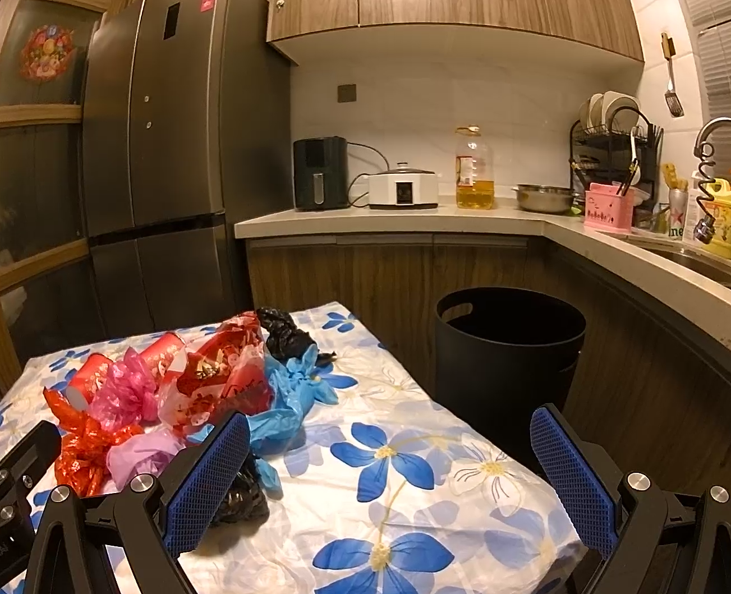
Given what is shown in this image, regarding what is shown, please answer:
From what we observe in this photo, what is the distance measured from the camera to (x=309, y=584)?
0.183 metres

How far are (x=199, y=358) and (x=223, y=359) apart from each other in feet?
0.090

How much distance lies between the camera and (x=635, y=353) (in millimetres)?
452

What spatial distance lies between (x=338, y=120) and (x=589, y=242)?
1236 millimetres

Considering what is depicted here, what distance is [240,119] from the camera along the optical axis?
1018 mm

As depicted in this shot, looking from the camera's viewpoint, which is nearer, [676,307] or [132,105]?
[676,307]

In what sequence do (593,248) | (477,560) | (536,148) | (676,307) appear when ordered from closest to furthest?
(477,560)
(676,307)
(593,248)
(536,148)

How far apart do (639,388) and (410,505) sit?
46.1cm

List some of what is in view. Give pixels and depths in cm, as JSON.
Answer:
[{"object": "black bin", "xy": [507, 352], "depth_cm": 35.9}]

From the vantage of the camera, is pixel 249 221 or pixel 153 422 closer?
pixel 153 422

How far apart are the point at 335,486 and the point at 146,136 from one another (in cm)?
116.9

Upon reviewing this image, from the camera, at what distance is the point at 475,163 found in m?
1.200

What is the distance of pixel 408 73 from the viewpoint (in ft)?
4.287

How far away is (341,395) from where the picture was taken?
1.336ft

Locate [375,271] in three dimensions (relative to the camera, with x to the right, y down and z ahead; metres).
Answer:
(0.031, -0.080, 1.054)

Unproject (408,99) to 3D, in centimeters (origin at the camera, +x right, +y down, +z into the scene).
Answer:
(17.6, -89.4, 135.0)

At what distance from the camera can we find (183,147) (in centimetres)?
87.5

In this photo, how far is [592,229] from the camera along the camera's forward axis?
800 millimetres
